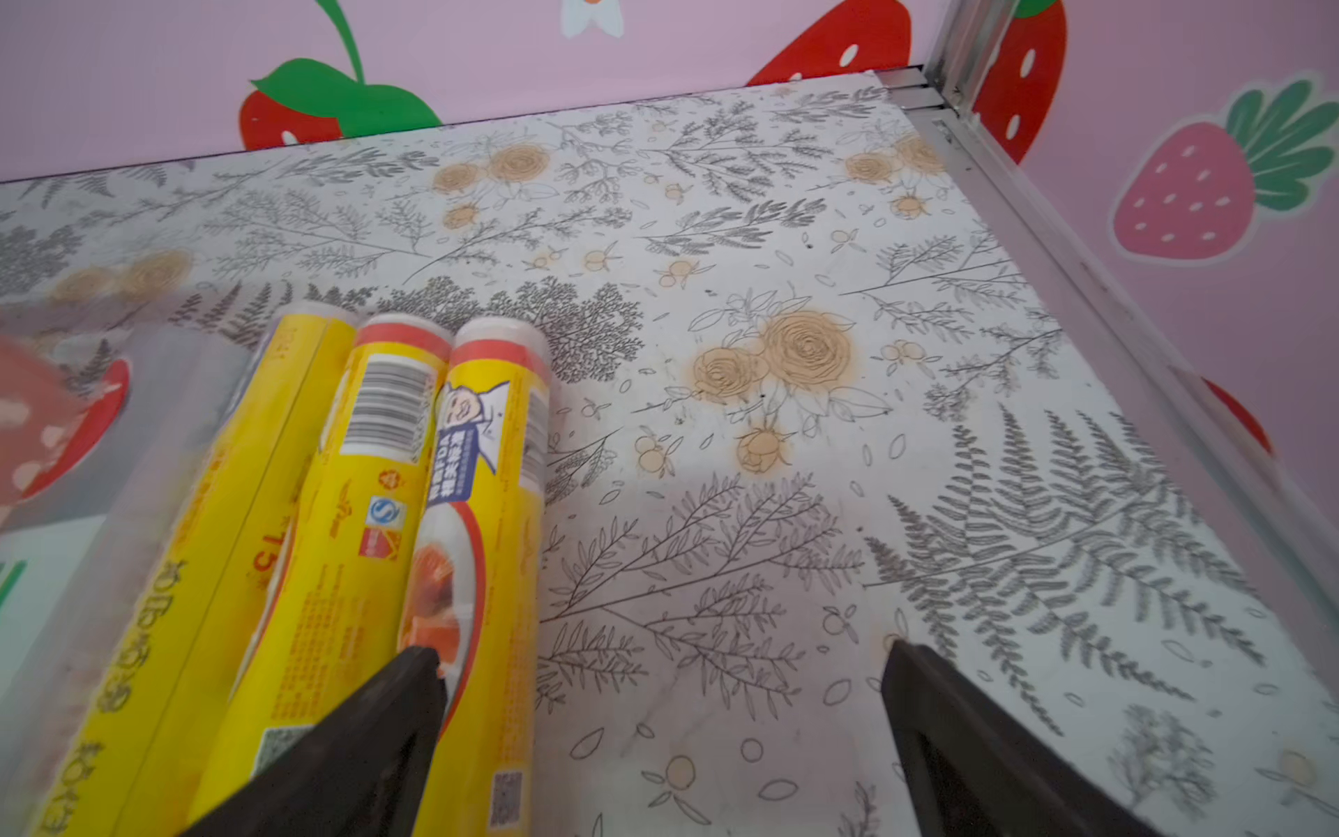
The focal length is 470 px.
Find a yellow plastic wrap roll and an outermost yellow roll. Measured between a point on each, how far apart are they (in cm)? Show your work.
Yellow plastic wrap roll: at (471, 602), depth ≈ 13.2 cm
Outermost yellow roll: at (155, 713), depth ≈ 12.3 cm
Offset in the image plane ≈ 8.3 cm
Depth offset = 13.2 - 12.3 = 0.9 cm
Straight-line distance = √(offset in the image plane² + depth offset²) = √(8.3² + 0.9²) = 8.3 cm
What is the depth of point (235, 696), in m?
0.12
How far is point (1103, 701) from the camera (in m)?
0.14
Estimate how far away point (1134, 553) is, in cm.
16.3
